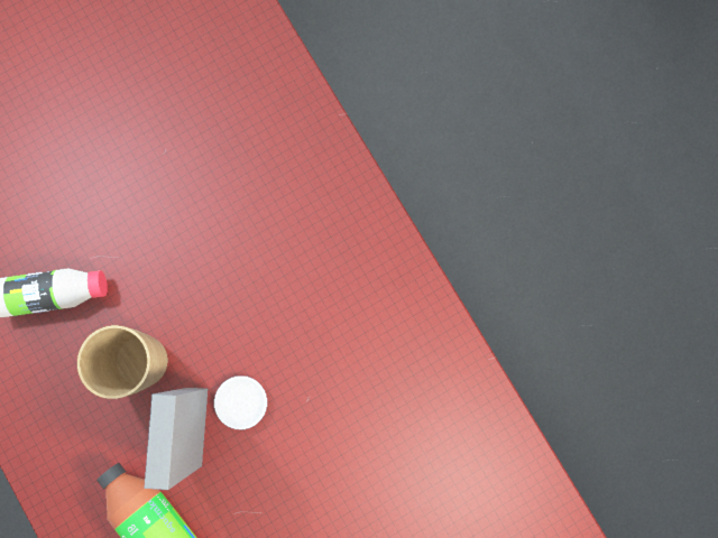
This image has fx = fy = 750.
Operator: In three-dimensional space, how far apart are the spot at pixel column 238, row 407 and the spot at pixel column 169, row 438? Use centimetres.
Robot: 15.9 cm
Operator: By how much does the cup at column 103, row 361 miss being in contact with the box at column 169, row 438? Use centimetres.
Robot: 2.6 cm
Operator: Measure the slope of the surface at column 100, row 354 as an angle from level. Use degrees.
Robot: 86 degrees
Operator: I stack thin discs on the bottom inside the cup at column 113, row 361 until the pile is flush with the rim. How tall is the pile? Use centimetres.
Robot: 9.8 cm
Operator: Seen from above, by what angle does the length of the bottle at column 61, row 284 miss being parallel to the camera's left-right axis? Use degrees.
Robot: 8 degrees
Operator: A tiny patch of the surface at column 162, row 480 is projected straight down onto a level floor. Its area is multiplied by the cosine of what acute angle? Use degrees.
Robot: 2 degrees
